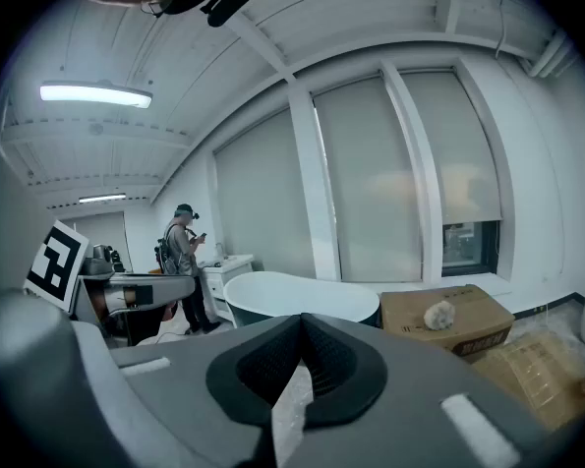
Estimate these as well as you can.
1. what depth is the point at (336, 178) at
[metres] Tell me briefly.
In camera coordinates, the point at (336, 178) has a depth of 1.41 m.
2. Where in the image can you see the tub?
(301, 293)
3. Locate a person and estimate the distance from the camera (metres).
(187, 270), 1.45 m
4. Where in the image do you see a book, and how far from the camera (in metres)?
I can't answer that: there isn't a book in the photo.
